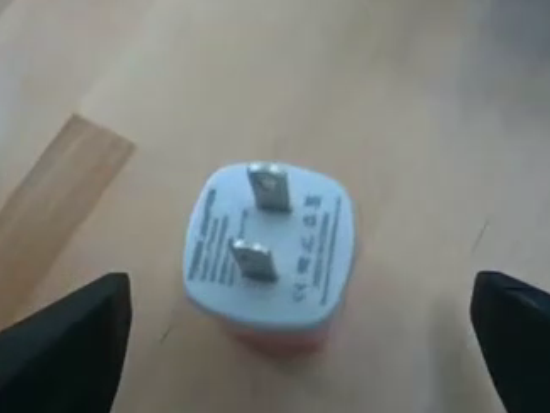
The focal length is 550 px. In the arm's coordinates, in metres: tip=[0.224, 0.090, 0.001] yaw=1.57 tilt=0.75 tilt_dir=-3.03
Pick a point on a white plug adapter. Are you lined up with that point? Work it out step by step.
White plug adapter: pixel (271, 256)
Where the gripper would land if lowered straight down: (306, 293)
Gap right in the image ≈ -0.005 m
Gap up in the image ≈ 0.003 m
Image right, in the arm's axes = (cos(yaw), sin(yaw)) = (cos(1.57), sin(1.57)) = (0.001, 1.000)
Image up, in the arm's axes = (-sin(yaw), cos(yaw)) = (-1.000, 0.001)
Move = gap right × image right + gap up × image up = -0.005 × (0.001, 1.000) + 0.003 × (-1.000, 0.001) = (-0.003, -0.005) m
New position = tip + move = (0.224, 0.090) + (-0.003, -0.005) = (0.221, 0.085) m
Length of the move = √((-0.003)² + (-0.005)²) = 0.006 m
Lined up (within 0.02 m)? 0.006 < 0.02, so yes
